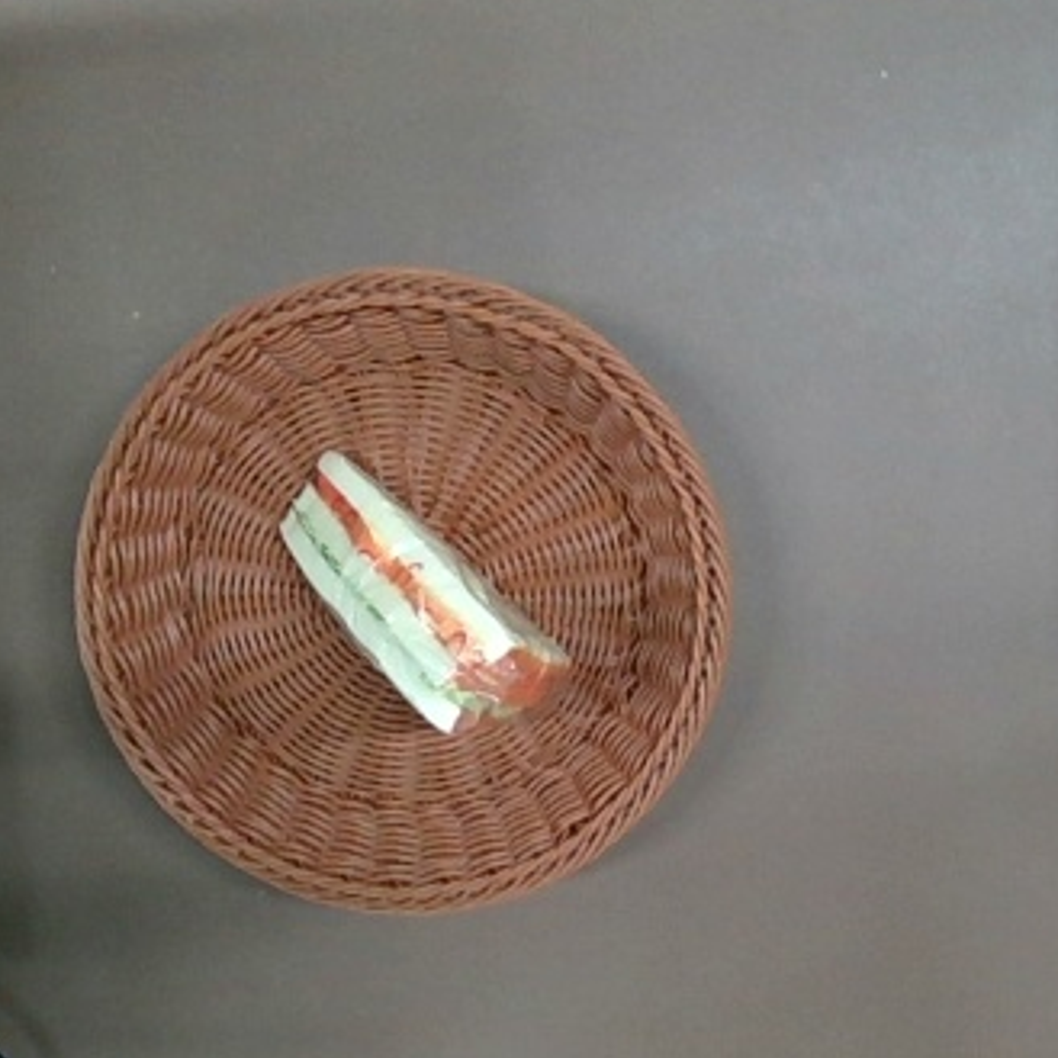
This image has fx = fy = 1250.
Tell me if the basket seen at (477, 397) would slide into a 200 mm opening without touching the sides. nope
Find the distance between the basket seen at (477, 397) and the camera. about 589 mm
